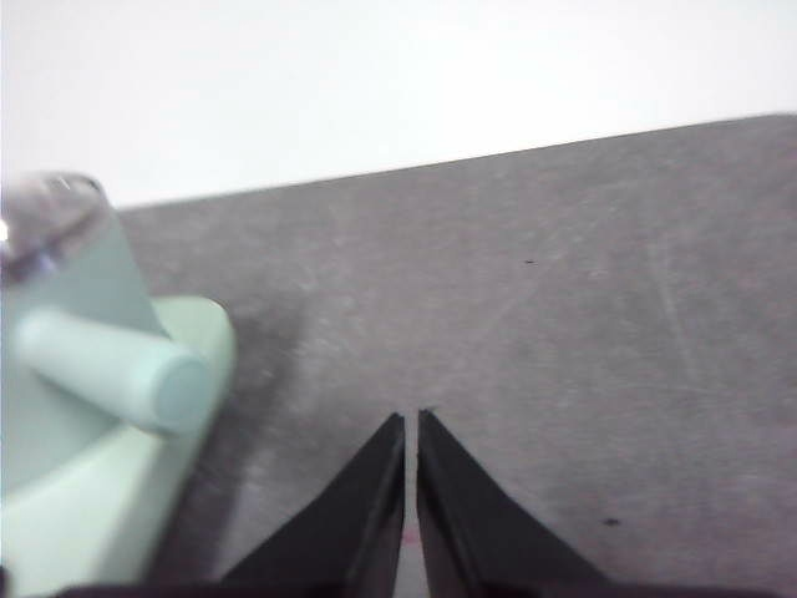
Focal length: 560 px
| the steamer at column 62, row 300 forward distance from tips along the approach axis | 0.113 metres |
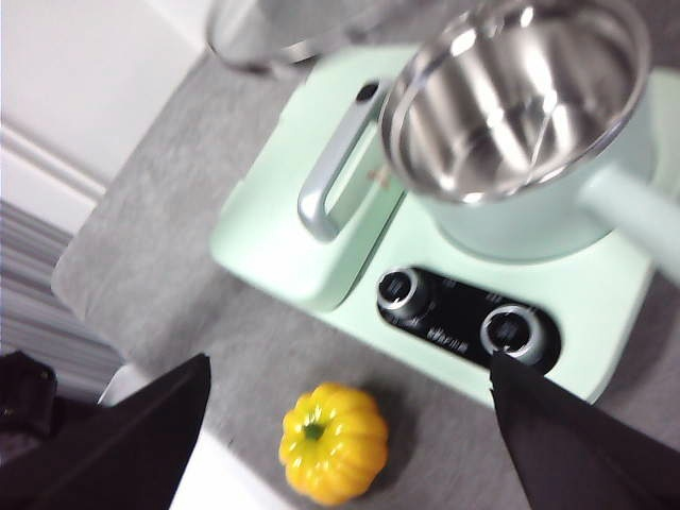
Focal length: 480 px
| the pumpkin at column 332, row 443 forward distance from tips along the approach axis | 0.162 metres |
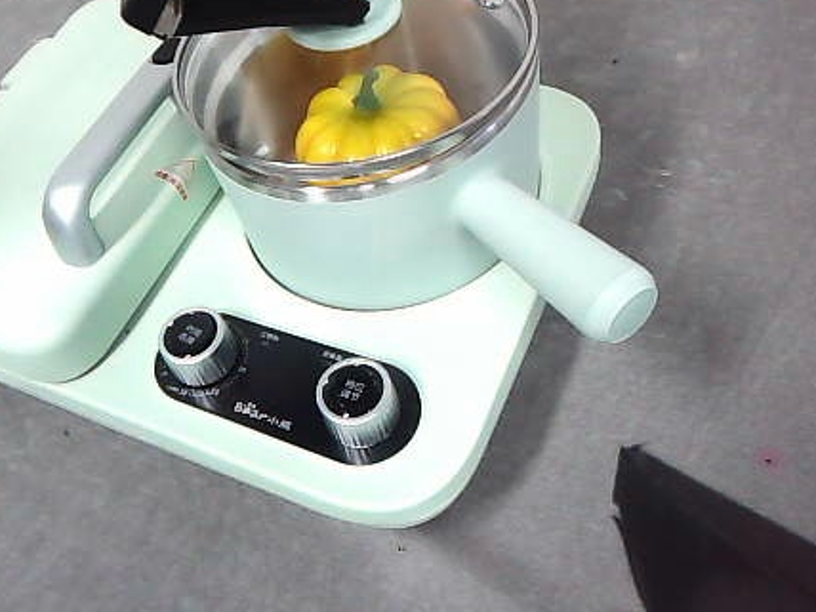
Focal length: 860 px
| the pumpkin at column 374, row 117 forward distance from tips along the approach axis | 0.290 metres |
